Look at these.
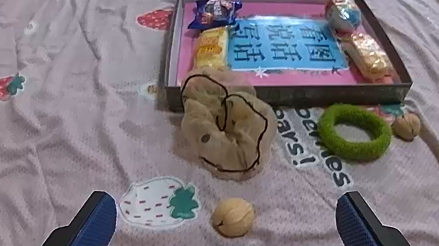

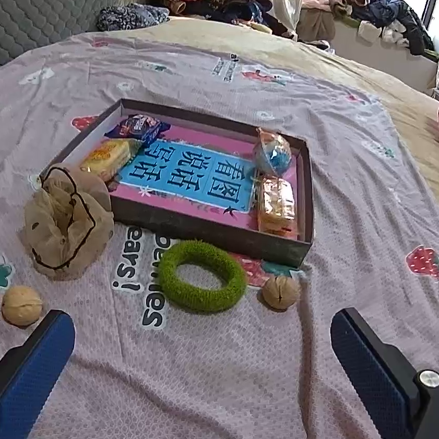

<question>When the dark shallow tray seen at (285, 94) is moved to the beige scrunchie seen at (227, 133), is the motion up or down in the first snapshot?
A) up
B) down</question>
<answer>B) down</answer>
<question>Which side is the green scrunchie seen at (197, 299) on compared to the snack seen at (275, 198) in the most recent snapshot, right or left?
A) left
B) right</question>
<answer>A) left</answer>
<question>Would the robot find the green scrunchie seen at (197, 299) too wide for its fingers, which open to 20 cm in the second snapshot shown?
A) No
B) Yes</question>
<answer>A) No</answer>
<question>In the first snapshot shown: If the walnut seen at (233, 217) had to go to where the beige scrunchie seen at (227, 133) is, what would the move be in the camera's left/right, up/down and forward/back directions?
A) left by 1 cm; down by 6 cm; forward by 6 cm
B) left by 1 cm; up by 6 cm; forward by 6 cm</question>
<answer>B) left by 1 cm; up by 6 cm; forward by 6 cm</answer>
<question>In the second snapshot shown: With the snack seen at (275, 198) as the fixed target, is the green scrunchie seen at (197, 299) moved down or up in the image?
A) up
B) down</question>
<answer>A) up</answer>
